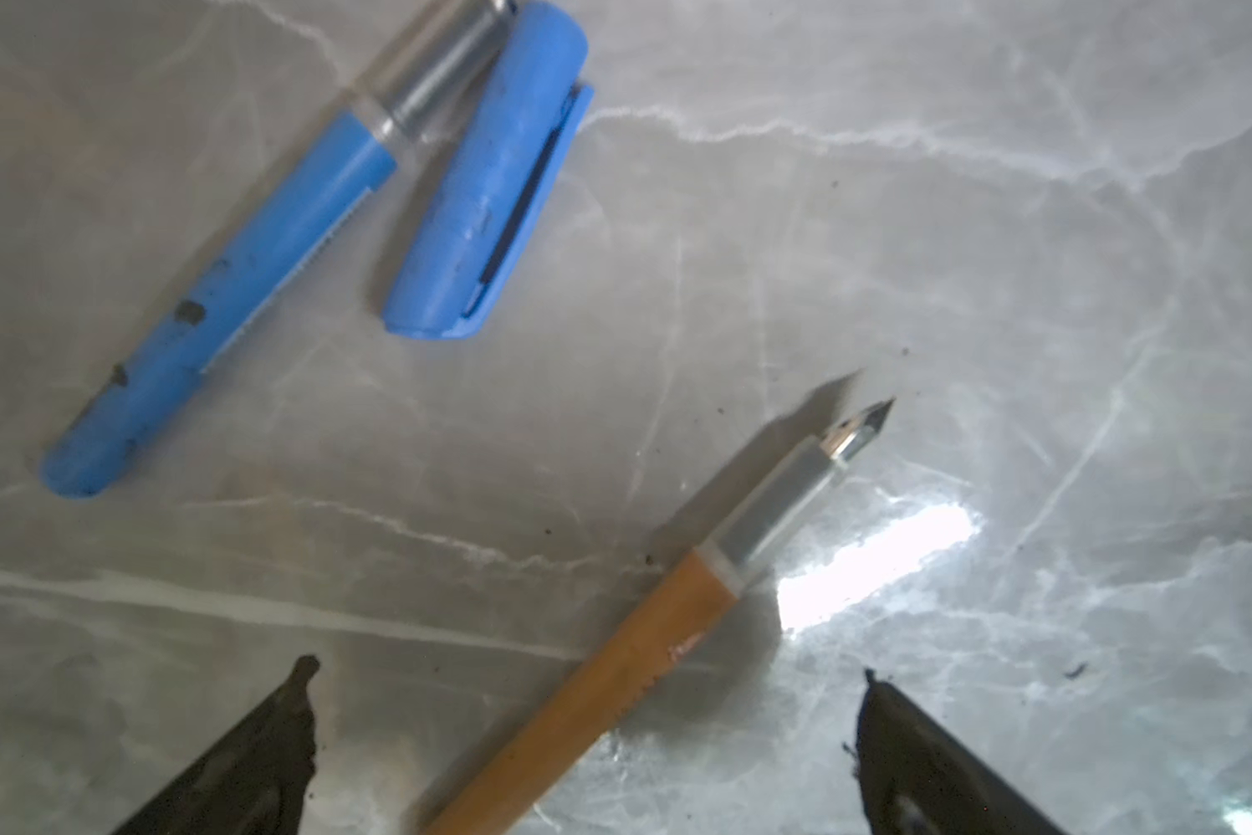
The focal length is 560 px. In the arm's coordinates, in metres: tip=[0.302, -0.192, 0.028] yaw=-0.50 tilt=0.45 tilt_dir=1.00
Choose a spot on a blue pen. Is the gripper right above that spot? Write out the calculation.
Blue pen: at (450, 45)
Where the gripper would land: (577, 692)
Error right in the picture ≈ -0.022 m
Error up in the picture ≈ 0.109 m
Picture right, in the arm's axes = (cos(yaw), sin(yaw)) = (cos(-0.50), sin(-0.50)) = (0.878, -0.479)
Picture up, in the arm's axes = (-sin(yaw), cos(yaw)) = (0.479, 0.878)
Move = error right × picture right + error up × picture up = -0.022 × (0.878, -0.479) + 0.109 × (0.479, 0.878) = (0.033, 0.106) m
Goal = tip + move = (0.302, -0.192) + (0.033, 0.106) = (0.335, -0.086) m
Distance to move = √(0.033² + 0.106²) = 0.111 m
Lined up (within 0.02 m)? 0.111 ≥ 0.02, so no
